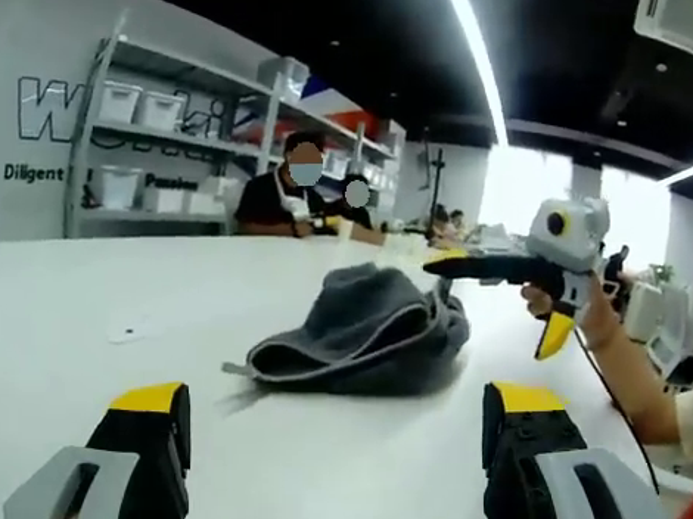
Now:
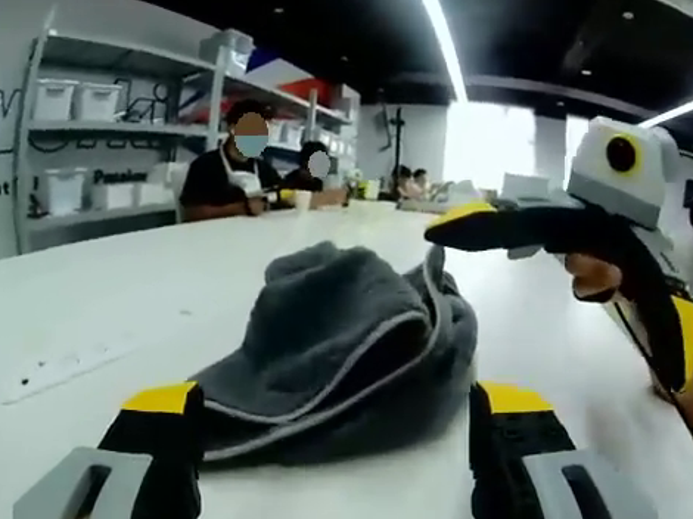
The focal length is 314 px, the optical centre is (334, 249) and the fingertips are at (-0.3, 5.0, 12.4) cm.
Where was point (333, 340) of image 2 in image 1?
[368, 320]
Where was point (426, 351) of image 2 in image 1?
[426, 332]
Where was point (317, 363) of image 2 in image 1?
[358, 333]
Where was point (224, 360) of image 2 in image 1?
[293, 331]
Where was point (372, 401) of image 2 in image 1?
[388, 356]
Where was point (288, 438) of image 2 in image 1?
[333, 371]
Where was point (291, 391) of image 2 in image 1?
[339, 349]
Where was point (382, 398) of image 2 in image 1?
[395, 356]
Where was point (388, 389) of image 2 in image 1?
[399, 351]
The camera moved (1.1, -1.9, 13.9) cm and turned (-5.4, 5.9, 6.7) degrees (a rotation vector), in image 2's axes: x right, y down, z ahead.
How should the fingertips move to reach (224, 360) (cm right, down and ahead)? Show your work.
In image 1: (293, 331)
Lens distortion: too large to triangulate
Depth ≈ 23.0 cm
Right of the camera ≈ -8.8 cm
Down from the camera ≈ 8.9 cm
From the fingertips = (right, down, depth) − fingertips = (-8.8, 8.9, 23.0) − (-0.3, 5.0, 12.4) = (-8.5, 3.9, 10.6) cm
Would closing now pinch that exact spot? no
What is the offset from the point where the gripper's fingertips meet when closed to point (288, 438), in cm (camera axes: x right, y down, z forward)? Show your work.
In image 1: (333, 371)
Lens distortion: too large to triangulate
Depth ≈ 15.9 cm
Right of the camera ≈ -2.7 cm
Down from the camera ≈ 11.1 cm
From the fingertips = (right, down, depth) − fingertips = (-2.7, 11.1, 15.9) − (-0.3, 5.0, 12.4) = (-2.4, 6.1, 3.5) cm
Would closing now pinch that exact spot? no
